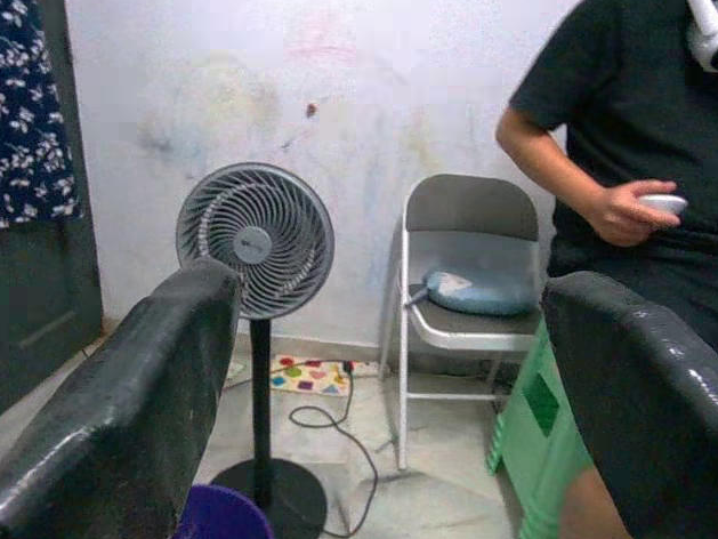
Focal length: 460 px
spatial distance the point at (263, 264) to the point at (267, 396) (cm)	31.6
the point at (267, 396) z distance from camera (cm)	94.1
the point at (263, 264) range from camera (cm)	77.3
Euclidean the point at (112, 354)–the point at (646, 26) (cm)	96.1
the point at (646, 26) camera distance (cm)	76.5
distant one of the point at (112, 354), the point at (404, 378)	point at (404, 378)
